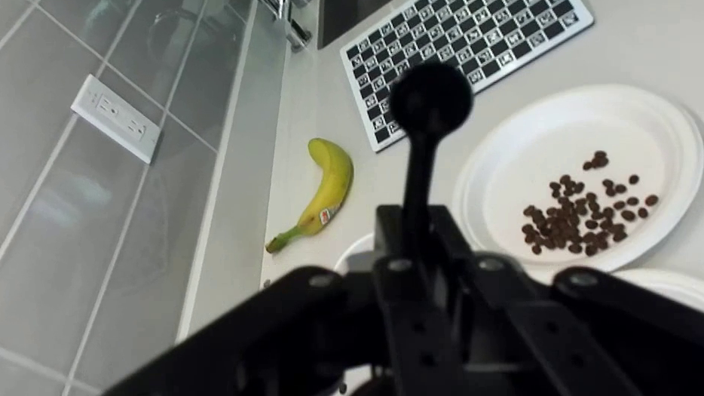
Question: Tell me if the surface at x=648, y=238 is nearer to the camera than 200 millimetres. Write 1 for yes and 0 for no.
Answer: 0

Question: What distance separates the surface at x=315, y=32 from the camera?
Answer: About 110.0 centimetres.

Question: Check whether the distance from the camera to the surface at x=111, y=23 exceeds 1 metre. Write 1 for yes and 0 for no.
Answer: 0

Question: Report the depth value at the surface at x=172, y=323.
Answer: About 60.2 centimetres.

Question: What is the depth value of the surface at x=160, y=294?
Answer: About 60.5 centimetres.

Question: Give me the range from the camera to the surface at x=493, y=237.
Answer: About 54.7 centimetres.

